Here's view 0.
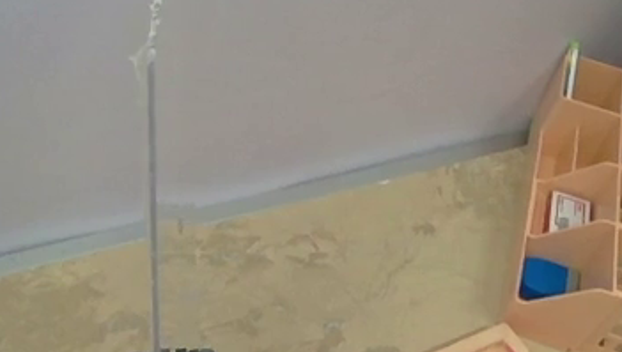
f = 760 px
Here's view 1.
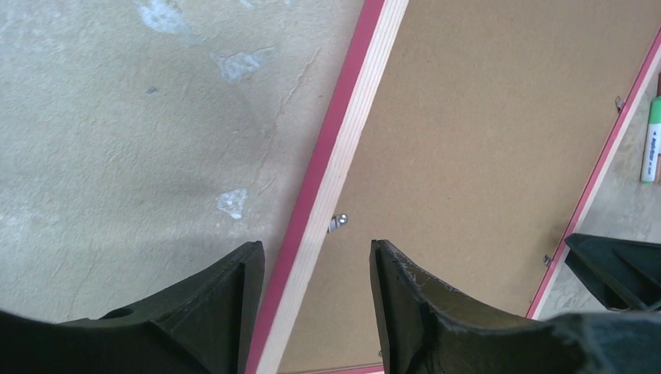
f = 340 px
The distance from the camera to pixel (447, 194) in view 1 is 0.26m.
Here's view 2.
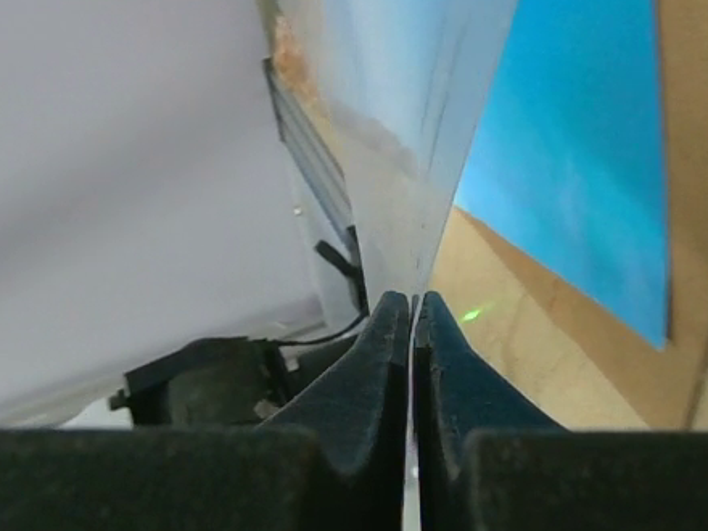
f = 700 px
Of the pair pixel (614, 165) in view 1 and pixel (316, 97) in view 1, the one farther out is pixel (614, 165) in view 1.
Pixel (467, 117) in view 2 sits 0.22m from the camera.
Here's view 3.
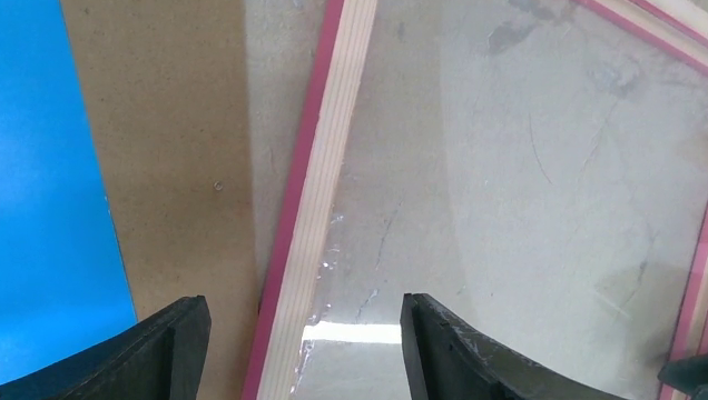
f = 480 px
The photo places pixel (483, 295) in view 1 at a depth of 0.33m.
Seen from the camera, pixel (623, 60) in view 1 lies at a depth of 0.33m.
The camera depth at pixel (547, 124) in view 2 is 0.18m.
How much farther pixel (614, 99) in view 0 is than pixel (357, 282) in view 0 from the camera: 0.15m.
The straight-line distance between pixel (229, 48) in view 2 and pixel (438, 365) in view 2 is 0.50m.
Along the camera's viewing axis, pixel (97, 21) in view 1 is 0.13m out.
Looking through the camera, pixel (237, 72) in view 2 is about 0.57m away.
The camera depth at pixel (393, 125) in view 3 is 0.23m.
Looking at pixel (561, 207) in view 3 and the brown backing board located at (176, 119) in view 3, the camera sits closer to the brown backing board located at (176, 119) in view 3.
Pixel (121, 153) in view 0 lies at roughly 0.65m from the camera.
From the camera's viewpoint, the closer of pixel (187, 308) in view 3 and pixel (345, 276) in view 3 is pixel (187, 308) in view 3.
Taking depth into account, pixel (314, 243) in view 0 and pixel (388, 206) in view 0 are 0.10m apart.
